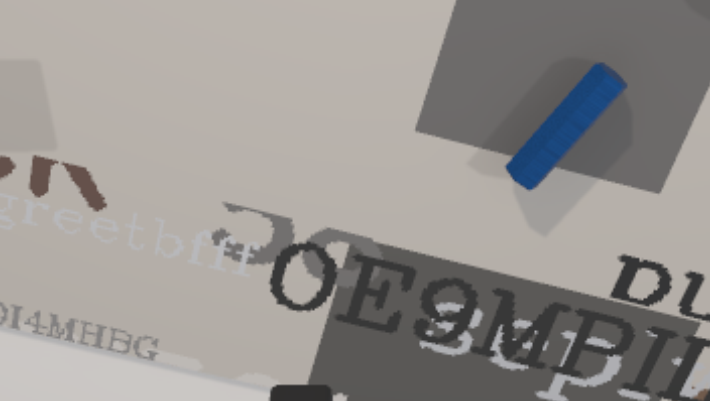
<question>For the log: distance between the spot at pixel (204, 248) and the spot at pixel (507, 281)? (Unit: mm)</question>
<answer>71 mm</answer>
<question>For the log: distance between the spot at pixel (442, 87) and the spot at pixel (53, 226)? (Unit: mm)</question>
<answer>95 mm</answer>
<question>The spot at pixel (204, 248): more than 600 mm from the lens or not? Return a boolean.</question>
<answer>False</answer>
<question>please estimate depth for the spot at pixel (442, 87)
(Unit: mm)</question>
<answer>214 mm</answer>
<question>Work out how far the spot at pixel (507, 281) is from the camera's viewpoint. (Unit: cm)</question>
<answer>23.7 cm</answer>
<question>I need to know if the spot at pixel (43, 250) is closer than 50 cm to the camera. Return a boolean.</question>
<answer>True</answer>
